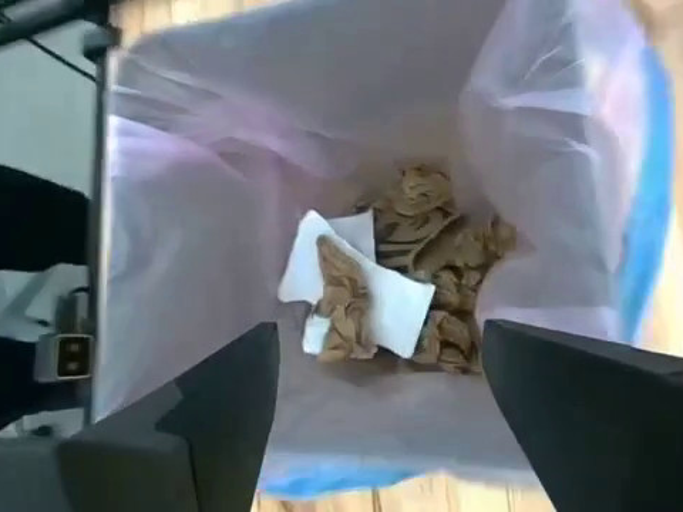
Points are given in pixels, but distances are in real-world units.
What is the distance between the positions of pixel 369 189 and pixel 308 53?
0.445ft

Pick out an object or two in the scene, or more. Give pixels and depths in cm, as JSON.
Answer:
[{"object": "trash", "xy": [424, 290], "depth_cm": 30.2}, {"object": "bag", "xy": [548, 130], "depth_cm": 16.4}]

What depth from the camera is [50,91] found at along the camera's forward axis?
68.86 inches

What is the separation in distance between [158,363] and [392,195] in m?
0.202

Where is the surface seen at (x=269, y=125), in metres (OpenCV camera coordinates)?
(-0.041, -0.075, 0.265)

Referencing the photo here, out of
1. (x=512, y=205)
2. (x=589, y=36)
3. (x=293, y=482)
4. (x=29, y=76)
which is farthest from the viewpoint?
(x=29, y=76)

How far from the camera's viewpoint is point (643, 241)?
191 mm

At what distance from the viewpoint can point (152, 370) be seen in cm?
21.1

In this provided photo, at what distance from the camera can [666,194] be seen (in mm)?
190

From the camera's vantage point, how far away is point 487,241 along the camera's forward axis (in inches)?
12.57

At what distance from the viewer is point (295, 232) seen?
33.5cm

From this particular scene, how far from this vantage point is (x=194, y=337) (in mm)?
240

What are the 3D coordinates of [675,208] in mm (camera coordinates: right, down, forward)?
(246, -35, 340)

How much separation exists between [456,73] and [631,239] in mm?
119

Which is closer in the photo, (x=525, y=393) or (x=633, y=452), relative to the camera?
(x=633, y=452)

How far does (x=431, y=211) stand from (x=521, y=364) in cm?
25.0

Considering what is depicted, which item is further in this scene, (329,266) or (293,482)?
(329,266)

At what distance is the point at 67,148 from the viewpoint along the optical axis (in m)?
1.666
